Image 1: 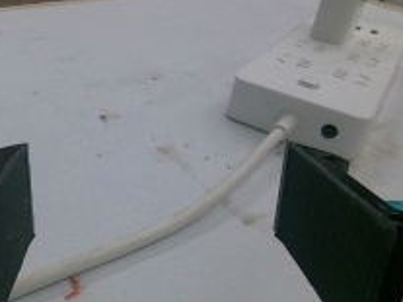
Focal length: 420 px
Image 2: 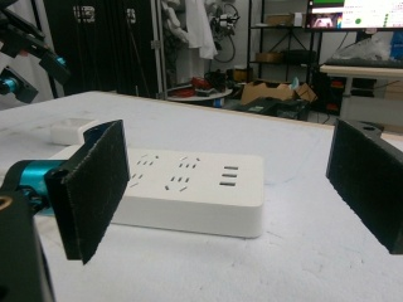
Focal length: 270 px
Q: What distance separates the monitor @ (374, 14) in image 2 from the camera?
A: 1.348 m
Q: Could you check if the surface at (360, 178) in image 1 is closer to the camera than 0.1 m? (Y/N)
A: N
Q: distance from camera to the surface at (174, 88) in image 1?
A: 0.328 m
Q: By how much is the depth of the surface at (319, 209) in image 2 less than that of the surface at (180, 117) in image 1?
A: 0.055 m
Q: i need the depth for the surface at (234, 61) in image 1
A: 0.390 m
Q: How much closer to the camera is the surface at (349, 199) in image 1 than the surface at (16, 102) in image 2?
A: 1.605 m
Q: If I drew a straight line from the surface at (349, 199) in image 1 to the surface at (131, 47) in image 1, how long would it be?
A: 0.330 m
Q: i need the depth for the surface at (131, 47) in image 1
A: 0.387 m
